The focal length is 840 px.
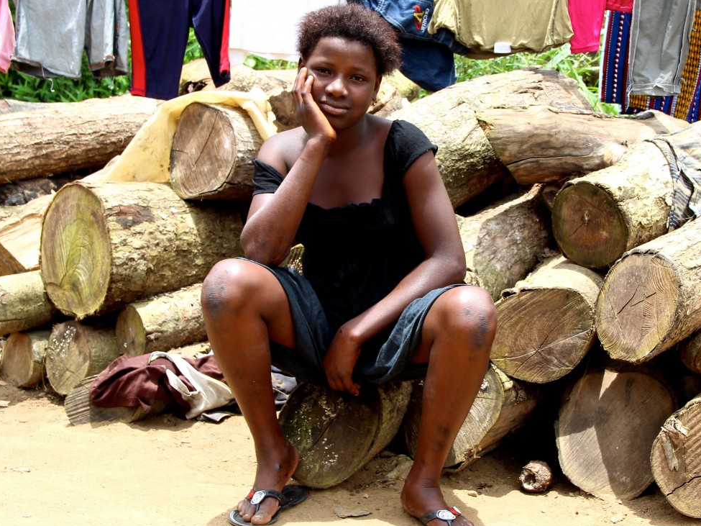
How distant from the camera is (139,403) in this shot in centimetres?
384

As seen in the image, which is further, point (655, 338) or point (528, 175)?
point (528, 175)

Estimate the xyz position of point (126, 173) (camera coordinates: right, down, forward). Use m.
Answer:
(-1.15, -0.46, 4.35)

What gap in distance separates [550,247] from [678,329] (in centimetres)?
109

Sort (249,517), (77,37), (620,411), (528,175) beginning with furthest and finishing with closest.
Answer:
1. (77,37)
2. (528,175)
3. (620,411)
4. (249,517)

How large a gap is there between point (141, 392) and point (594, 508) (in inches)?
78.3

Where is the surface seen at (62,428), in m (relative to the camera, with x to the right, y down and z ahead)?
(-1.34, 0.77, 3.94)

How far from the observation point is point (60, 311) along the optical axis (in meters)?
4.53

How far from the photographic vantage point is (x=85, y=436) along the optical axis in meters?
3.80

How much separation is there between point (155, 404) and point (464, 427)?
1.48 metres

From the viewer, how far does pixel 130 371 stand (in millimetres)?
3866

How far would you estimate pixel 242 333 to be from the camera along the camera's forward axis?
261 centimetres

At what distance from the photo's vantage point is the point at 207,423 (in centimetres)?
390

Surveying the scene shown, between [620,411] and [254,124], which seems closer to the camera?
[620,411]

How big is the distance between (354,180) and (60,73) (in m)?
3.57

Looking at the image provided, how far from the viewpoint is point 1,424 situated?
403 centimetres

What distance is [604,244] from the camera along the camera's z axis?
10.8ft

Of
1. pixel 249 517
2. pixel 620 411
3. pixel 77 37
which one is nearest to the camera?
pixel 249 517

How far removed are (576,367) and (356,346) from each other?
111cm

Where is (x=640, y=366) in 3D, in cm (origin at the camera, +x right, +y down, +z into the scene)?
(108, 39, 314)

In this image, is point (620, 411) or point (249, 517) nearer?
point (249, 517)

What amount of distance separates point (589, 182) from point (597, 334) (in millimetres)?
622

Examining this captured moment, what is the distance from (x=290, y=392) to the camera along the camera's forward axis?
3.68 meters
